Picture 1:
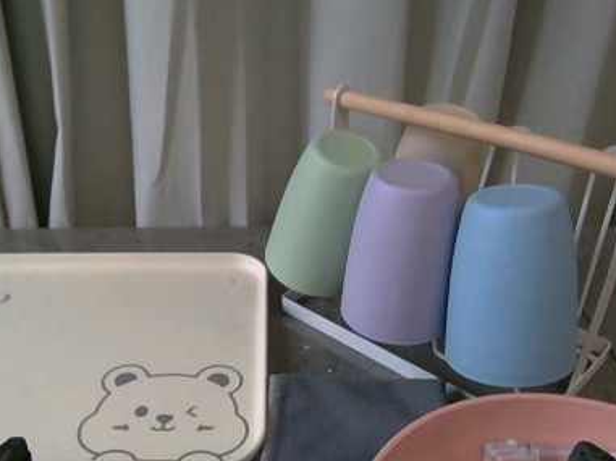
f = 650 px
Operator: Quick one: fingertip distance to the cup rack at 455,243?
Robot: Around 31.3 cm
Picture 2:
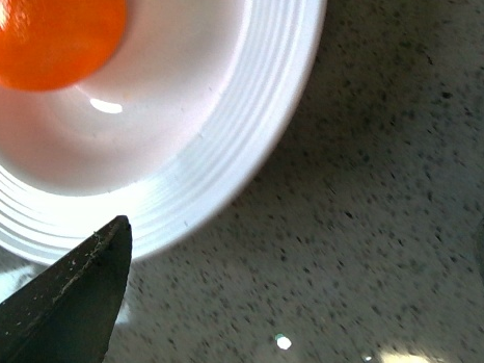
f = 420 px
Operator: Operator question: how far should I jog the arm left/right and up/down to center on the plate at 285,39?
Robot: 0.3 cm left; 2.9 cm up
